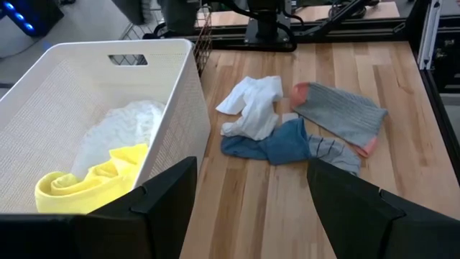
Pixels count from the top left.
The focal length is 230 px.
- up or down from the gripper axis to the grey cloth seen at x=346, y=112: down
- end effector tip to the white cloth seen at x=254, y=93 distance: 41.4 cm
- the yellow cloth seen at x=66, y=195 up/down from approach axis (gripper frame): 12.3 cm down
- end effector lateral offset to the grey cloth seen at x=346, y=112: 23.1 cm right
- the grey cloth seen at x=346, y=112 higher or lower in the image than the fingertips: higher
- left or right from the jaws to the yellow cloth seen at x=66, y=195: left
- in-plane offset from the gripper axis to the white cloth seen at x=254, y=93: 3.9 cm right, then 4.1 cm down
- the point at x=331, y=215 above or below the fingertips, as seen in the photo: below
